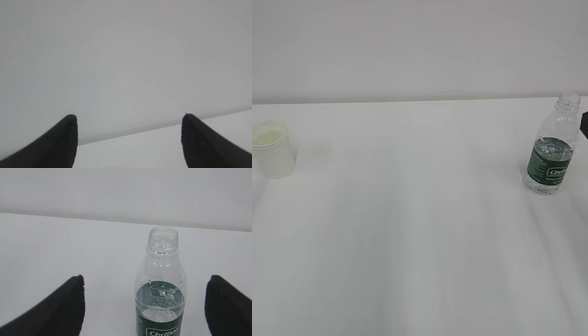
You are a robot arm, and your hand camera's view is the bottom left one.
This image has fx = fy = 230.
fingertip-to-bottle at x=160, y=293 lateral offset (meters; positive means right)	+0.018
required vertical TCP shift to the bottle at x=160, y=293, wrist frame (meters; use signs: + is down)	+0.083
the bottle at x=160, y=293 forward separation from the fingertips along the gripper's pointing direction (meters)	0.096
